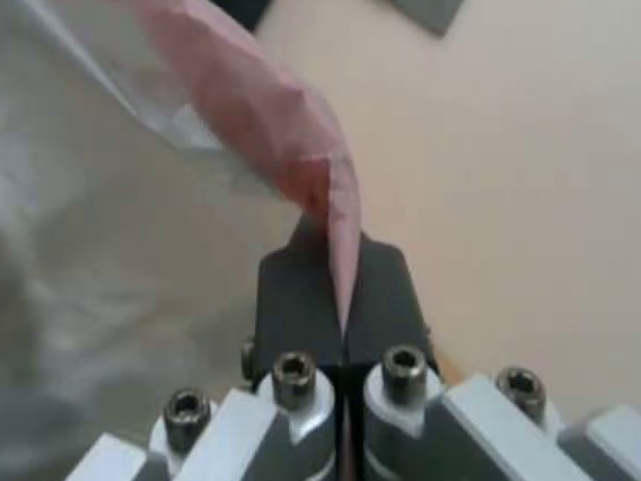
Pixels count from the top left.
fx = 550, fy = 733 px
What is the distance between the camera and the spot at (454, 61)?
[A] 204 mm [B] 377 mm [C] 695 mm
C
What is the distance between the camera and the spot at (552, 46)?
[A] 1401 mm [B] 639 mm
B
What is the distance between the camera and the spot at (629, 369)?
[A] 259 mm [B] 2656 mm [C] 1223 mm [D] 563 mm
D
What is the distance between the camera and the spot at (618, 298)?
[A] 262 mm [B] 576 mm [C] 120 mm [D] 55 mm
B
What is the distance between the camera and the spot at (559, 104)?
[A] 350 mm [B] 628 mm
B
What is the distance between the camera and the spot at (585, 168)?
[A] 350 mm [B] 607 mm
B
